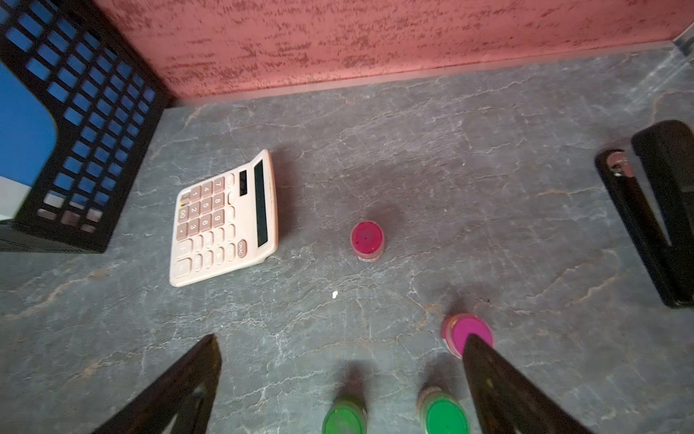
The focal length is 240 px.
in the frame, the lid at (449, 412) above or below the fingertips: below
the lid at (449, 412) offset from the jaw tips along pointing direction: 3.7 centimetres
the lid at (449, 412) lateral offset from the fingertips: 7.8 centimetres to the right
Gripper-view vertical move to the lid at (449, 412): down
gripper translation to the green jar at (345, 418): 0.1 centimetres to the right, then 12.4 centimetres down, then 3.7 centimetres forward
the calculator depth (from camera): 27.9 centimetres
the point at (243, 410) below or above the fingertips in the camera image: below
